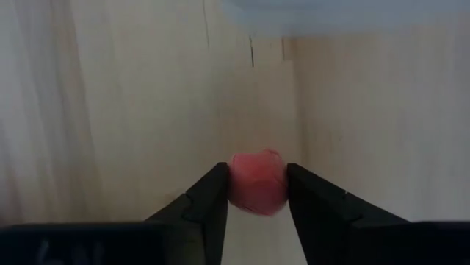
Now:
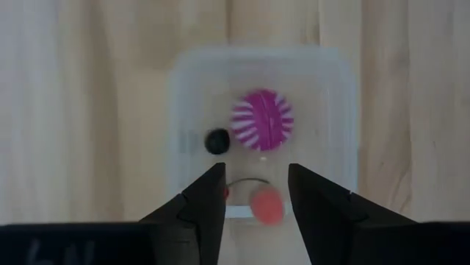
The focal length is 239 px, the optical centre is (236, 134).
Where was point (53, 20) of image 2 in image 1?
out of view
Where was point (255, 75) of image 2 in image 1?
out of view
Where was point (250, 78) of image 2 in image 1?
out of view
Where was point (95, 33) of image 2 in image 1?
out of view
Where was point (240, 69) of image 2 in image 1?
out of view
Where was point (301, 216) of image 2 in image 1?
on the gripper
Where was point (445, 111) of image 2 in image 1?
out of view
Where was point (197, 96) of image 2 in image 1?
out of view
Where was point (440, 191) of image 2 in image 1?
out of view
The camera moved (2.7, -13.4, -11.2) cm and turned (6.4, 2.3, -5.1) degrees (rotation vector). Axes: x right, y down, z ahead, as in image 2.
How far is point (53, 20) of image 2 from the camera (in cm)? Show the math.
Same point in image 1: out of view, so can't triangulate
Estimated depth ≈ 23.0 cm
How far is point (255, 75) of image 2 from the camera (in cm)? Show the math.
Same point in image 1: out of view, so can't triangulate
Estimated depth ≈ 24.0 cm
